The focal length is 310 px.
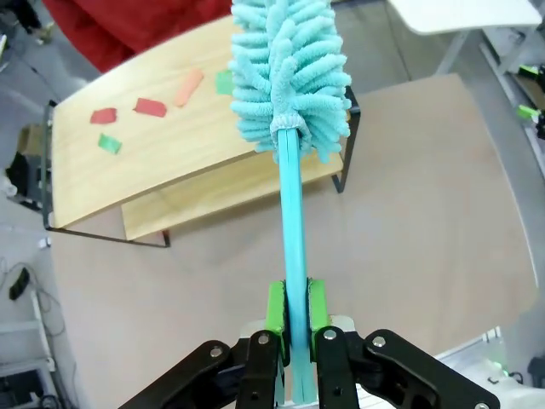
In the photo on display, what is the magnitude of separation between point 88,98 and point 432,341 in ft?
2.48

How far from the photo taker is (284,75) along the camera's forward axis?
0.409 feet

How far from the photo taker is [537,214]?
1.26 m

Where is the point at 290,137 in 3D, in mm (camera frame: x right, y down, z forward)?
(6, -32, 134)

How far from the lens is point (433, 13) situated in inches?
26.77

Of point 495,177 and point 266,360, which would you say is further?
point 495,177

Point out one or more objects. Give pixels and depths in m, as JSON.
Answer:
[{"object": "top board", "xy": [162, 154], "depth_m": 0.325}]

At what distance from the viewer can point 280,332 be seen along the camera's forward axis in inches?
4.35

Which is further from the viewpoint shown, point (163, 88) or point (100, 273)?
point (100, 273)

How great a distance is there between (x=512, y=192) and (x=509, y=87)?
1.36 metres

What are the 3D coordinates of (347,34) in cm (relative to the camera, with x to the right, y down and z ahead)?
(41.7, -103.6, 159.4)

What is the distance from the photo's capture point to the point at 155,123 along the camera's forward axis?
13.14 inches

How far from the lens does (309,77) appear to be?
131 millimetres

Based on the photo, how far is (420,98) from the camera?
642 millimetres

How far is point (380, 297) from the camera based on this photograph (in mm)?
585

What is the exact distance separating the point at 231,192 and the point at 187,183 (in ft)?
0.27

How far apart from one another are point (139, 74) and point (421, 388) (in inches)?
16.76

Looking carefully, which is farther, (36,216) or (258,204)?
(36,216)
